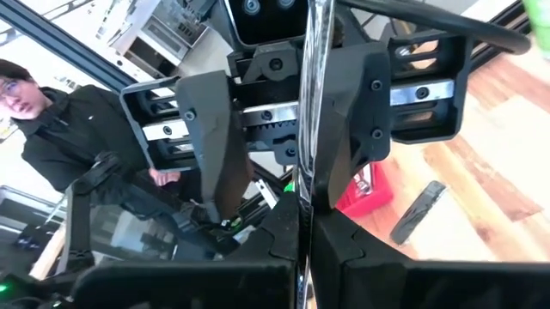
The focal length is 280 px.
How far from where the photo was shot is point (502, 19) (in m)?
0.538

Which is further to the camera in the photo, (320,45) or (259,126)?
(259,126)

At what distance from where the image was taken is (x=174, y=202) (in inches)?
31.13

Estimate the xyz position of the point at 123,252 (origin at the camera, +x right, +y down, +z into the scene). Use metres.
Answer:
(-1.134, 0.729, 2.074)

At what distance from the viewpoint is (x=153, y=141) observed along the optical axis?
0.573 ft

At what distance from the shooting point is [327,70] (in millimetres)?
122

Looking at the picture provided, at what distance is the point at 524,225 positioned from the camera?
365 mm

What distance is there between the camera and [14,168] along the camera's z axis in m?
3.512

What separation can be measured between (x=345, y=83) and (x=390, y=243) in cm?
44.2

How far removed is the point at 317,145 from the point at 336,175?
0.040 feet

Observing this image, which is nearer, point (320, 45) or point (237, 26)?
point (320, 45)

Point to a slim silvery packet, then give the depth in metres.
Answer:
(310,103), 0.087 metres

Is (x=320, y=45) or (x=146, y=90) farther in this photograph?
(x=146, y=90)

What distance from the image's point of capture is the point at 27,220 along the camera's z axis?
133.24 inches

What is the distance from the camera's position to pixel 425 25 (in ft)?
0.402

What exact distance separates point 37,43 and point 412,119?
0.578m

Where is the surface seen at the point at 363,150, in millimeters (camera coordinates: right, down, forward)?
(46, -2, 145)

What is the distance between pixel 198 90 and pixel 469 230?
446mm
